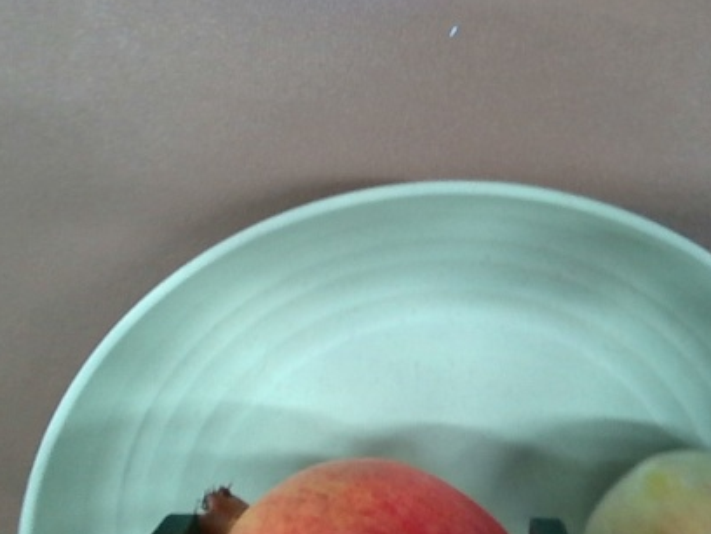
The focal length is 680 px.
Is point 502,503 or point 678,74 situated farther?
point 502,503

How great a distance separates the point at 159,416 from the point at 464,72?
122mm

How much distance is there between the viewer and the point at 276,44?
0.177 metres

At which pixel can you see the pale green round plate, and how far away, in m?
(427, 313), 0.181 m

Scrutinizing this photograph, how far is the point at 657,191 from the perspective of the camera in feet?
0.579

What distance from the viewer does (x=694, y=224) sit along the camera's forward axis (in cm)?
17.7

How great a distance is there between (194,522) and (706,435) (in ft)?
0.454

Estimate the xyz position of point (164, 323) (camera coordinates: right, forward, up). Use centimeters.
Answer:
(-4.6, 16.9, -1.4)

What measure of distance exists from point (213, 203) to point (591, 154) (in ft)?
0.335

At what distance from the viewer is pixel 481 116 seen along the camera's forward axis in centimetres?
17.7

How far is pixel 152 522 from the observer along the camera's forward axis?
0.195 m

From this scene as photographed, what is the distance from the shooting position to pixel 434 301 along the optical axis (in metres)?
0.180

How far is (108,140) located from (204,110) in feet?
0.088

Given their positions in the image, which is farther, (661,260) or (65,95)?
(65,95)

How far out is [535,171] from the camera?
0.178m

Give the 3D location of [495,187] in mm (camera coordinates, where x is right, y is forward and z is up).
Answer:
(32, 152, 18)

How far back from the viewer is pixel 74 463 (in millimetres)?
177
